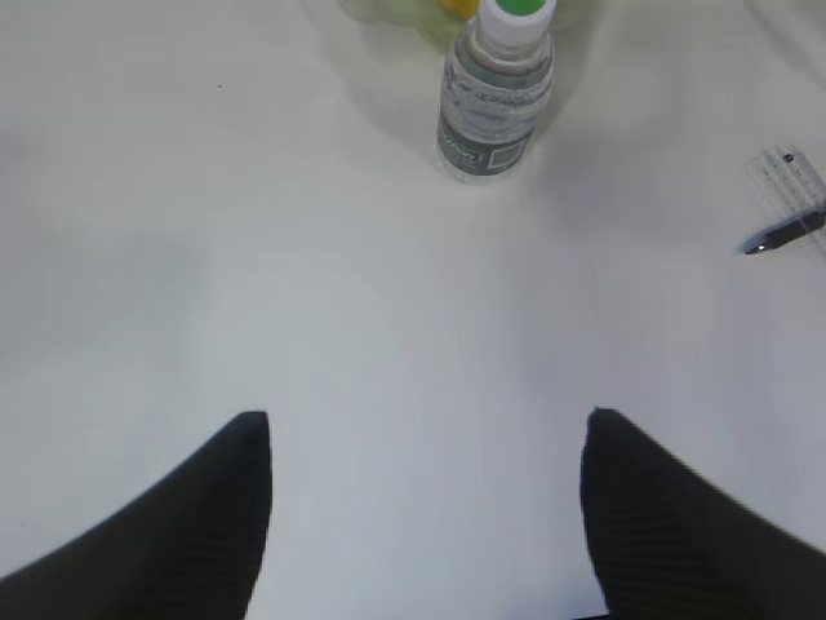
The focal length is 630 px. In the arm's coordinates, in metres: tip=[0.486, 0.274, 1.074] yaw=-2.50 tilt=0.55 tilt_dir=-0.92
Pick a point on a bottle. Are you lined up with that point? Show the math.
Bottle: at (497, 80)
Where the gripper would land: (421, 420)
Gap right in the picture ≈ 0.035 m
Gap up in the picture ≈ 0.169 m
Picture right, in the arm's axes = (cos(yaw), sin(yaw)) = (cos(-2.50), sin(-2.50)) = (-0.801, -0.598)
Picture up, in the arm's axes = (-sin(yaw), cos(yaw)) = (0.598, -0.801)
Move = gap right × picture right + gap up × picture up = 0.035 × (-0.801, -0.598) + 0.169 × (0.598, -0.801) = (0.073, -0.156) m
Goal = tip + move = (0.486, 0.274) + (0.073, -0.156) = (0.559, 0.118) m
Length of the move = √(0.073² + (-0.156)²) = 0.172 m
Lined up (within 0.02 m)? 0.172 ≥ 0.02, so no
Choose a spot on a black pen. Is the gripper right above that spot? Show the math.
Black pen: at (807, 222)
Where the gripper would land: (421, 420)
Gap right in the picture ≈ 0.258 m
Gap up in the picture ≈ 0.135 m
Picture right, in the arm's axes = (cos(yaw), sin(yaw)) = (cos(-2.50), sin(-2.50)) = (-0.801, -0.598)
Picture up, in the arm's axes = (-sin(yaw), cos(yaw)) = (0.598, -0.801)
Move = gap right × picture right + gap up × picture up = 0.258 × (-0.801, -0.598) + 0.135 × (0.598, -0.801) = (-0.126, -0.262) m
Goal = tip + move = (0.486, 0.274) + (-0.126, -0.262) = (0.360, 0.012) m
Length of the move = √((-0.126)² + (-0.262)²) = 0.291 m
Lined up (within 0.02 m)? 0.291 ≥ 0.02, so no
